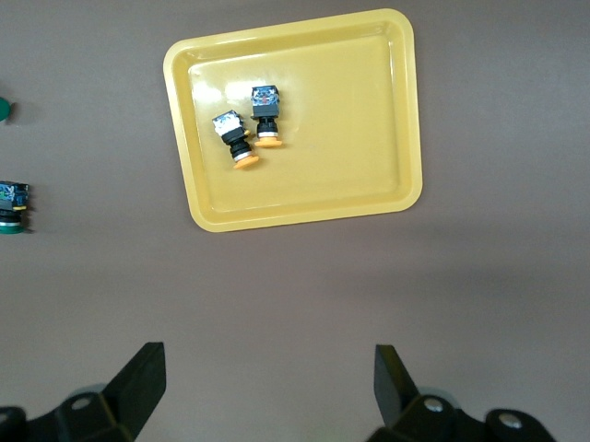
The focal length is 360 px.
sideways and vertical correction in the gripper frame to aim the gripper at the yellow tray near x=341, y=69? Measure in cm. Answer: Move 7.6 centimetres right and 23.3 centimetres up.
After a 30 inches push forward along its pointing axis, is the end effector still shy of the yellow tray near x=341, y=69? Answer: No.
